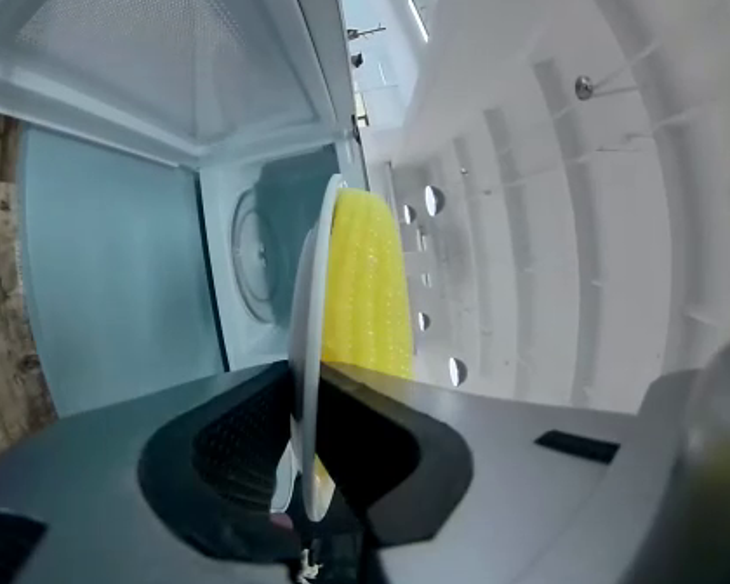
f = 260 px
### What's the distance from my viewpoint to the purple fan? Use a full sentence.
I can't spot any purple fan.

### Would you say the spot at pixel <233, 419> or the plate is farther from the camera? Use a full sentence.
Of the spot at pixel <233, 419> and the plate, the more remote from the camera is the plate.

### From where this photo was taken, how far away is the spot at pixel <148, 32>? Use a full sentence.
The spot at pixel <148, 32> appears at a camera distance of 0.066 m.

